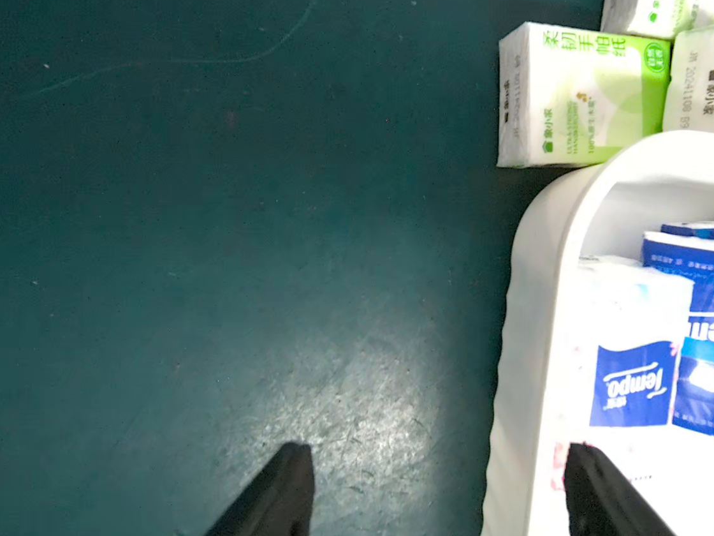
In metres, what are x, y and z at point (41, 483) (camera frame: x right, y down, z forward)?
(-0.110, 0.072, 0.188)

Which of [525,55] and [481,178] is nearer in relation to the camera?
[525,55]

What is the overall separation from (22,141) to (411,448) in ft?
0.598

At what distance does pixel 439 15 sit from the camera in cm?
17.2

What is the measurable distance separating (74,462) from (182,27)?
0.509 ft

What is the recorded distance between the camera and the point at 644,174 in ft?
0.443

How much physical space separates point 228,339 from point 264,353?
1.4cm

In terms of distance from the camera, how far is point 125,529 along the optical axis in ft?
0.631

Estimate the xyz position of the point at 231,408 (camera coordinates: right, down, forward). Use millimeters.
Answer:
(-47, 51, 188)

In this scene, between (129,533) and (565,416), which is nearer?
(565,416)

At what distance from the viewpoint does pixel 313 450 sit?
0.634ft

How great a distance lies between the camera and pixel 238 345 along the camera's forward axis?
0.607ft

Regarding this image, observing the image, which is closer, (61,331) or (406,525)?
(61,331)

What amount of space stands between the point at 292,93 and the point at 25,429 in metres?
0.148

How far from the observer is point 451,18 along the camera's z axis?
172mm

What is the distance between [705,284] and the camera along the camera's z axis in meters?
0.145

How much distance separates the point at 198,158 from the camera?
0.175 meters

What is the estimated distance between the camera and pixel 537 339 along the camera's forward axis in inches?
5.71

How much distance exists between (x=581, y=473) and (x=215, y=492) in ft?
0.507

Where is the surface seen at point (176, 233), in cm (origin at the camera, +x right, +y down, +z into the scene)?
(-6.5, -1.3, 17.8)

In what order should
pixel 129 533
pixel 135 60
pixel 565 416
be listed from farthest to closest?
pixel 129 533, pixel 135 60, pixel 565 416

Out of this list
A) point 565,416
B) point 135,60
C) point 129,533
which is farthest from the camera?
point 129,533

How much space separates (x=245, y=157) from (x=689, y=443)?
0.257 metres
